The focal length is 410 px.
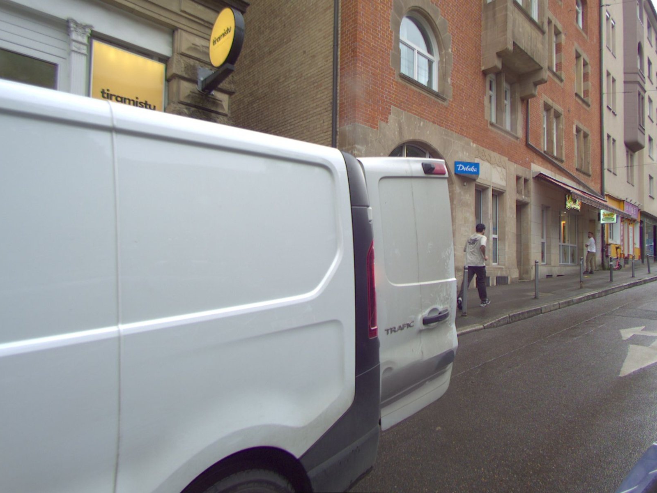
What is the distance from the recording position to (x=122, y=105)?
119 cm

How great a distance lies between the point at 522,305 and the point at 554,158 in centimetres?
1008

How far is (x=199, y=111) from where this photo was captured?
1338 millimetres

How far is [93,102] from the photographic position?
1281 mm

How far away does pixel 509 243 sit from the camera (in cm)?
1341

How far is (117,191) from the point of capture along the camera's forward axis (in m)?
1.13

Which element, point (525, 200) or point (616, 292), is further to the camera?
point (525, 200)

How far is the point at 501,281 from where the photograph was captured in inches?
522

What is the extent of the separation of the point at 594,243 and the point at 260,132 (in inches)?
815

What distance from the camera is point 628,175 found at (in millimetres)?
24306

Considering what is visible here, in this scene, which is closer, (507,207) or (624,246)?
(507,207)

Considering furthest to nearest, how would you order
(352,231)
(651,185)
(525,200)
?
(651,185) → (525,200) → (352,231)

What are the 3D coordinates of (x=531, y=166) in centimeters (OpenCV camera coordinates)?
(739, -280, 1465)

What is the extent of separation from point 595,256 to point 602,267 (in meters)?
2.73

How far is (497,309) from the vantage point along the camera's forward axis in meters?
8.04

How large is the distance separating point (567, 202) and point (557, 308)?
9993 millimetres

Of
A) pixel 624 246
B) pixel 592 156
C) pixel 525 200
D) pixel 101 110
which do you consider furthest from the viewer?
pixel 624 246

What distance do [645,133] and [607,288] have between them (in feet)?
62.6

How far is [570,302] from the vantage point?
9808 millimetres

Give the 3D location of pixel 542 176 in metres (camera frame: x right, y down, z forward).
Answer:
(8.06, -2.55, 15.11)

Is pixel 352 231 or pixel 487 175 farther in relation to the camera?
pixel 487 175

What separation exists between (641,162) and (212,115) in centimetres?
3342

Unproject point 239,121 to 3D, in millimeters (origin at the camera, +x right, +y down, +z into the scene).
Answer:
(-305, -416, 1411)
